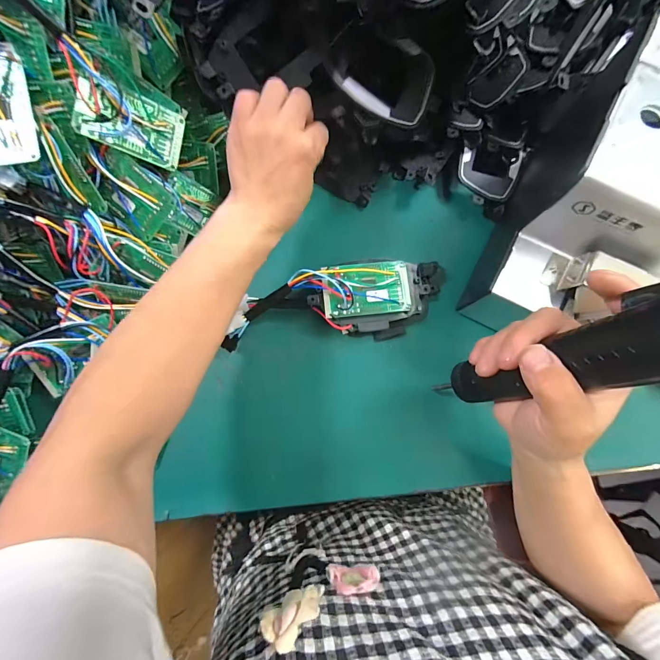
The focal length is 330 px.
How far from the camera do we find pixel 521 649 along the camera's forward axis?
0.620ft

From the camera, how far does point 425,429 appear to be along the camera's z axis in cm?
31.3

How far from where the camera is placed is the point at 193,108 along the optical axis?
1.093 ft

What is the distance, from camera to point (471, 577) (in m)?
0.241

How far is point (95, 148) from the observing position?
0.882 ft

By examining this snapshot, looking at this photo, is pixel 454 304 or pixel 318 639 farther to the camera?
pixel 454 304

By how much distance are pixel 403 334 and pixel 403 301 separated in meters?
0.034

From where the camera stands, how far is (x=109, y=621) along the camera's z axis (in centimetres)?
13.3

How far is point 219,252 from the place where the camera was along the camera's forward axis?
23.6cm

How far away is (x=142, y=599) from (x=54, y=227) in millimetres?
275

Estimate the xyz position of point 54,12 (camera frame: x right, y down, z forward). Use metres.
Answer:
(-0.205, -0.237, 0.244)

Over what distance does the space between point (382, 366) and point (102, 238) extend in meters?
0.271

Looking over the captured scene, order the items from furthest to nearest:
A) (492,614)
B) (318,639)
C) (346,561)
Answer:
(346,561)
(492,614)
(318,639)

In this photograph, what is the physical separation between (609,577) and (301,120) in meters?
0.406

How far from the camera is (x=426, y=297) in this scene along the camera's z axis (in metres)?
0.321

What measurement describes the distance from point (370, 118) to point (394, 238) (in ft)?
0.360

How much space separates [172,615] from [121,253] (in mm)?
505

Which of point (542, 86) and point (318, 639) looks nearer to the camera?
point (318, 639)

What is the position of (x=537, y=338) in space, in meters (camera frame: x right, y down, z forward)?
(0.124, 0.005, 0.196)

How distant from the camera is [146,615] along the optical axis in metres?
0.152

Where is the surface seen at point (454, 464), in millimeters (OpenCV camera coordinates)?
(114, 124, 300)

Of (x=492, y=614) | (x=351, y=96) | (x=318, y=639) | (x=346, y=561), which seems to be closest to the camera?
(x=318, y=639)

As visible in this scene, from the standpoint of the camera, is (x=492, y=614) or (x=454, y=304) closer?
(x=492, y=614)
